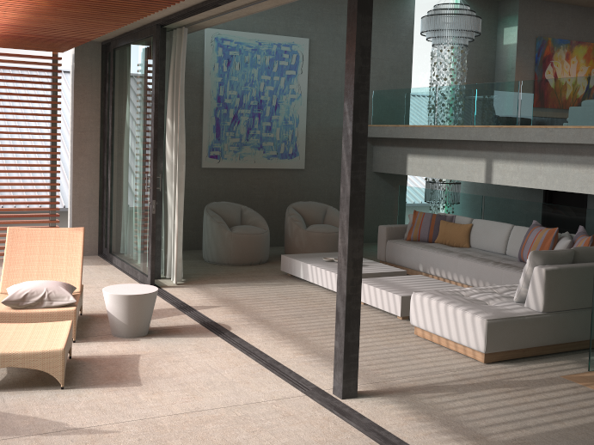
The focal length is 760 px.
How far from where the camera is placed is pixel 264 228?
1053 centimetres

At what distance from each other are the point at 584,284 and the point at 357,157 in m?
2.66

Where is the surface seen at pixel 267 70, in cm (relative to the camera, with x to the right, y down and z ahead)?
(-45, -232, 1153)

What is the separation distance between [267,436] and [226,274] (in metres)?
5.06

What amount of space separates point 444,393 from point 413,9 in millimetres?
8824

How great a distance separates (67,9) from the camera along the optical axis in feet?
21.2

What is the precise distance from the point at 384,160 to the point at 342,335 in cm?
752

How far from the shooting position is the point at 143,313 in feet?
21.4

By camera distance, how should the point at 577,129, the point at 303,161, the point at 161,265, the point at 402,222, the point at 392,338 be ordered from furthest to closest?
1. the point at 402,222
2. the point at 303,161
3. the point at 161,265
4. the point at 577,129
5. the point at 392,338

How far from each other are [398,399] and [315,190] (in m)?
7.24

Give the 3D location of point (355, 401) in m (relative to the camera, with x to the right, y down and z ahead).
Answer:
(0.39, 1.19, 5.11)

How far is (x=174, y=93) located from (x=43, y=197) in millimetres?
2880

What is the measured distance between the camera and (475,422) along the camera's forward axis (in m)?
4.81

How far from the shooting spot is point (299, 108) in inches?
467

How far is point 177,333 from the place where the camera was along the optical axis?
6.72 m

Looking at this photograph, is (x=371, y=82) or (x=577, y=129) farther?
(x=371, y=82)

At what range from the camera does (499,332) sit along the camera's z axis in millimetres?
6008

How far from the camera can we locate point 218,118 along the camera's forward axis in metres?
11.3

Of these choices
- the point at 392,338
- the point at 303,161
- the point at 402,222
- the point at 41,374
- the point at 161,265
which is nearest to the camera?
the point at 41,374

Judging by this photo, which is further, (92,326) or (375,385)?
(92,326)

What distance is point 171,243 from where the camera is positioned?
29.5 ft

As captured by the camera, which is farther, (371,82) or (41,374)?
(371,82)

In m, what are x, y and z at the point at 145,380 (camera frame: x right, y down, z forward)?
(-1.07, 1.12, 5.46)
